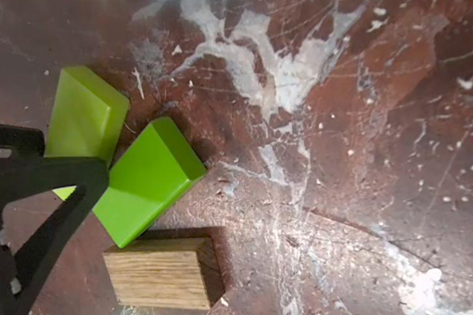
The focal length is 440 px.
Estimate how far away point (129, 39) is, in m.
0.193
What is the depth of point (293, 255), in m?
0.193
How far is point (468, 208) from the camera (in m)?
0.154
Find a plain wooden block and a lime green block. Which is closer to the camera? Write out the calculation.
Plain wooden block: pixel (162, 272), depth ≈ 21.1 cm
Lime green block: pixel (158, 169), depth ≈ 19.1 cm
Comparison: 19.1 < 21.1
Closer: lime green block
